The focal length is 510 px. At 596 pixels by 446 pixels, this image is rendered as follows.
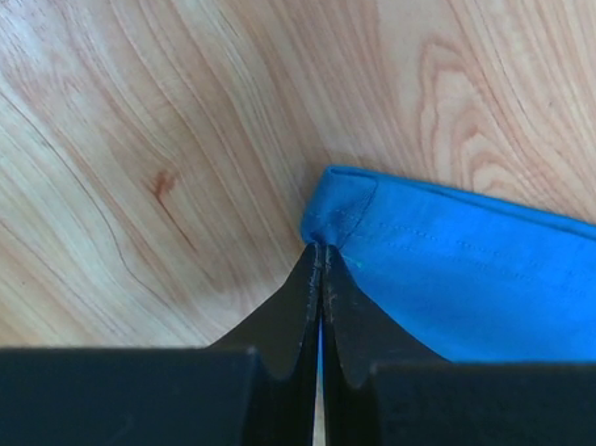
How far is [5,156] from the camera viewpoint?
120mm

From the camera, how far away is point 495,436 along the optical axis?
1.20 inches

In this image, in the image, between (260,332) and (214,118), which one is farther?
(214,118)

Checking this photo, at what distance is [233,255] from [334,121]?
0.153 ft

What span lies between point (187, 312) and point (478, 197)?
0.308 feet

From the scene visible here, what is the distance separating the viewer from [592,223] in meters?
0.174

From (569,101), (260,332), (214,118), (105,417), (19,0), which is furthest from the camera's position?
(569,101)

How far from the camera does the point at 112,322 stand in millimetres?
145

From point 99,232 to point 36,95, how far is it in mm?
37

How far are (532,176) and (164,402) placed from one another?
0.503ft

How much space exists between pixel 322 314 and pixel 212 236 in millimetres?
50

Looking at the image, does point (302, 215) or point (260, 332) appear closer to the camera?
point (260, 332)

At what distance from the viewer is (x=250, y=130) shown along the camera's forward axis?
131mm

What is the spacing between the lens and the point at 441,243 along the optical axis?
0.522 ft

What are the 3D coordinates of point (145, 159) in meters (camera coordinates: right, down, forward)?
(-0.038, -0.016, 0.128)

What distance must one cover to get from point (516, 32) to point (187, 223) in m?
0.105

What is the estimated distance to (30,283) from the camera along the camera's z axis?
0.443 ft

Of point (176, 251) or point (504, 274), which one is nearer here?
point (176, 251)

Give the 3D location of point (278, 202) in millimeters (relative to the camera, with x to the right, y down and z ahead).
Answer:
(-5, -6, 142)

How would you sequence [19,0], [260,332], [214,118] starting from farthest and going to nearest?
[214,118]
[19,0]
[260,332]

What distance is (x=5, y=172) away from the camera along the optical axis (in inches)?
4.79

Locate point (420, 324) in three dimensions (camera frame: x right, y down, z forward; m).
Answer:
(0.041, 0.034, 0.171)

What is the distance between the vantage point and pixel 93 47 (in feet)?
0.375
